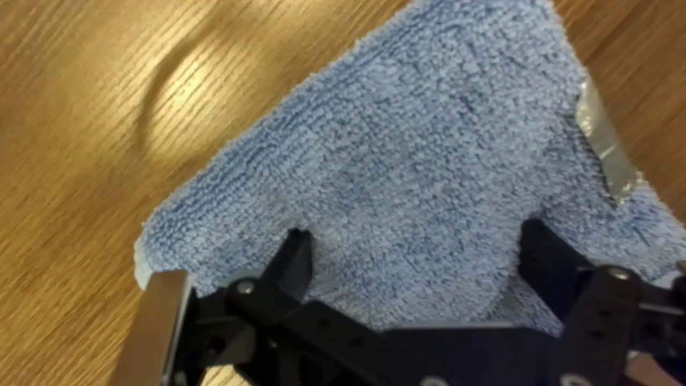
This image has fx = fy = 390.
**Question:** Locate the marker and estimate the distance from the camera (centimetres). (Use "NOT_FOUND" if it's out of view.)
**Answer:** NOT_FOUND

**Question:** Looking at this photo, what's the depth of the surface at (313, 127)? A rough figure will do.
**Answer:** Maybe 15 cm.

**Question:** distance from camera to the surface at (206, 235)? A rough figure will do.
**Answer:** It's roughly 15 cm from the lens.

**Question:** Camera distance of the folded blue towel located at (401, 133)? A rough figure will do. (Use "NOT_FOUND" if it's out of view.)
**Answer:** It's roughly 14 cm from the lens.

